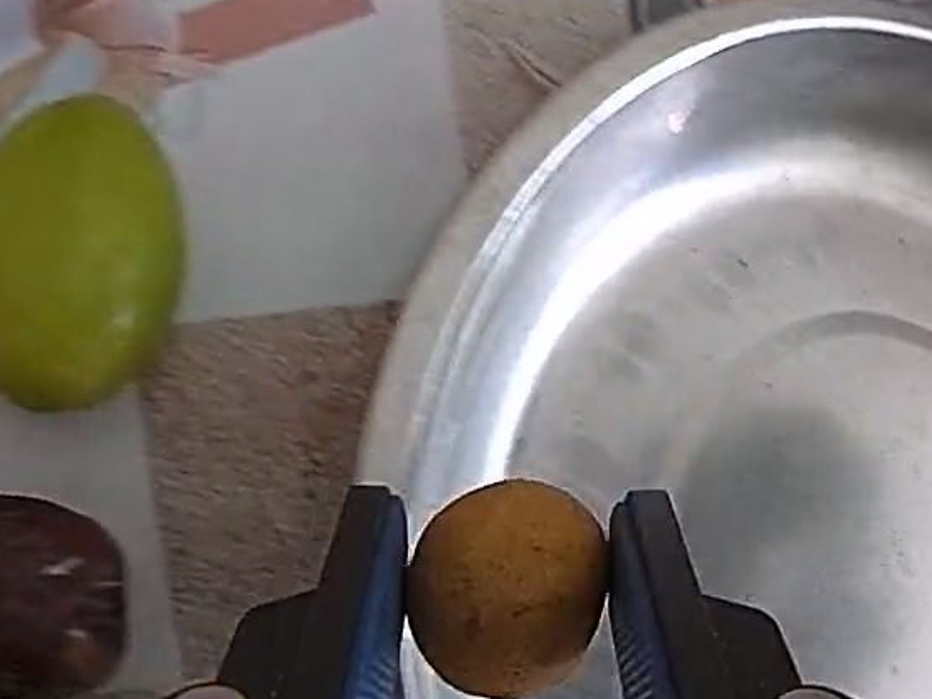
Suppose the larger green pear-shaped fruit at [71, 234] and the smaller brown fruit at [509, 568] switched positions. On which side of the smaller brown fruit at [509, 568] would the larger green pear-shaped fruit at [71, 234] then be, right or left?
(A) right (B) left
=> A
Which way would a fan aimed from the dark brown fruit at [5, 590] at the smaller brown fruit at [509, 568] push the air, right or left as seen by the camera?
(A) right (B) left
=> A
Which side edge, left or right, would the dark brown fruit at [5, 590] leave the frame through if it took the longest horizontal path out?
(A) left (B) right
=> B
Using top-left origin pixel coordinates, which of the larger green pear-shaped fruit at [71, 234] or the dark brown fruit at [5, 590] has the maximum vertical coordinate?
(A) the dark brown fruit (B) the larger green pear-shaped fruit
=> A
